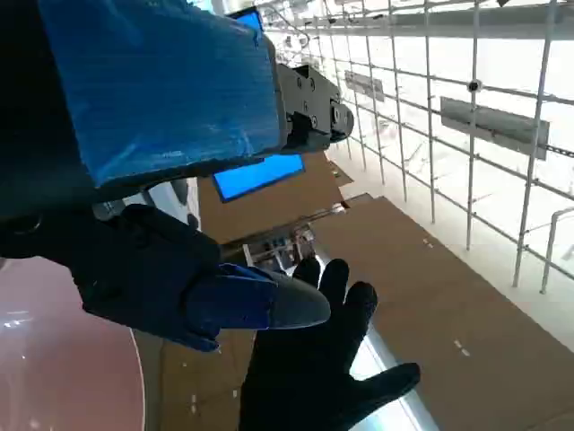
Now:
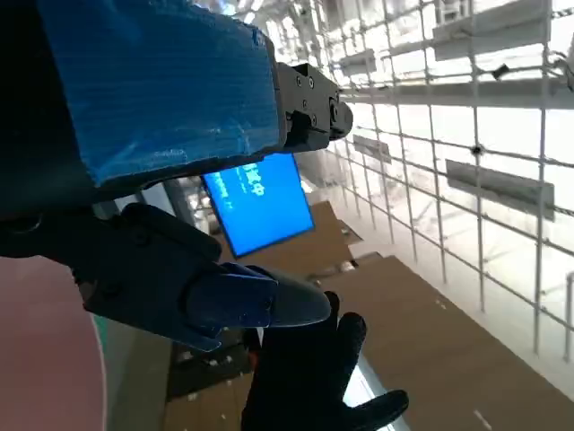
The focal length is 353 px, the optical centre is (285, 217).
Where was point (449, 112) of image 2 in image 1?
[448, 45]
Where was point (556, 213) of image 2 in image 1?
[549, 152]
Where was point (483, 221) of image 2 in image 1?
[475, 161]
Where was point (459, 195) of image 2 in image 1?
[452, 134]
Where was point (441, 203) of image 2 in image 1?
[434, 143]
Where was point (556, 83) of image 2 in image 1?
[564, 10]
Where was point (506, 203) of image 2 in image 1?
[499, 142]
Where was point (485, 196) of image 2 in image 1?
[479, 135]
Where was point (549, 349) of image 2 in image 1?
[528, 284]
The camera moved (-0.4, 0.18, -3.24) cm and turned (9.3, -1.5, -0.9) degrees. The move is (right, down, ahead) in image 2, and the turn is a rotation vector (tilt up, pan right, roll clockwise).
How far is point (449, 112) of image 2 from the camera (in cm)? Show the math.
Same point in image 1: (448, 45)
Lens distortion: small
With the camera's turn undone = (448, 45) rotated by (-9.3, 1.5, 0.9) degrees = (451, 112)
Shift in x = 451 - 449 = 2 px, too small to triangulate
Depth by eye: about 312.3 cm
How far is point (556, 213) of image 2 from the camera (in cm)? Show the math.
Same point in image 1: (549, 152)
Lens distortion: small
With the camera's turn undone = (549, 152) rotated by (-9.3, 1.5, 0.9) degrees = (560, 214)
Shift in x = 560 - 556 = 4 px, too small to triangulate
Depth by eye: about 234.7 cm
